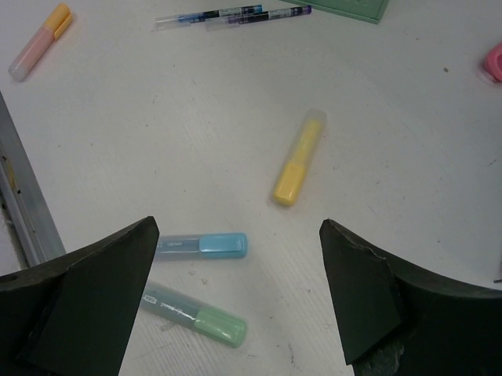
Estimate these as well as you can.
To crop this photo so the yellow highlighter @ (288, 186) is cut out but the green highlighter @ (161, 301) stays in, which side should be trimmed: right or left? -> right
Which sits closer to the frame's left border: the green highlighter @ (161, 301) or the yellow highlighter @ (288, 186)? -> the green highlighter
